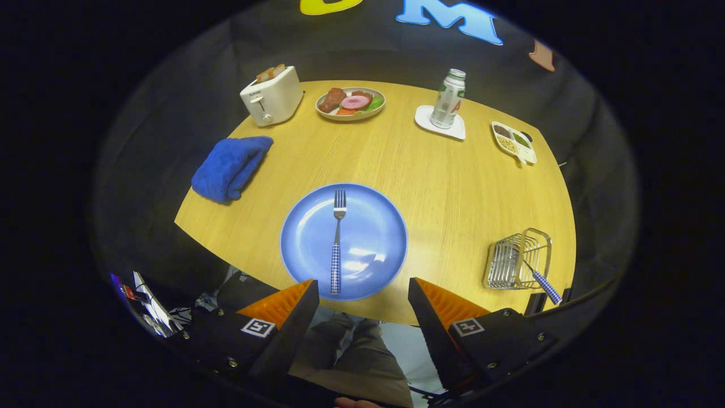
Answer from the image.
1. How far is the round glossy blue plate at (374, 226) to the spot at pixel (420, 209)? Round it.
That's roughly 0.09 m.
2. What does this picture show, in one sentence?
A wide-angle view from above a gripper shows a wooden table set with a fork on a blue plate, a blue cloth, a white toaster, a dish of food, a can, a small divided dish and a wire basket, with dark fabric behind.
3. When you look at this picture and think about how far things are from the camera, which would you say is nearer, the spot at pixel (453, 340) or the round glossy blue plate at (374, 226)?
Going with the spot at pixel (453, 340).
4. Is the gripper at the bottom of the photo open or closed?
The gripper is open.
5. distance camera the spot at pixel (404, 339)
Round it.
It's roughly 0.77 m from the lens.
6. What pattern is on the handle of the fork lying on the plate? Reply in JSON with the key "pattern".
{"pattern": "checkered"}
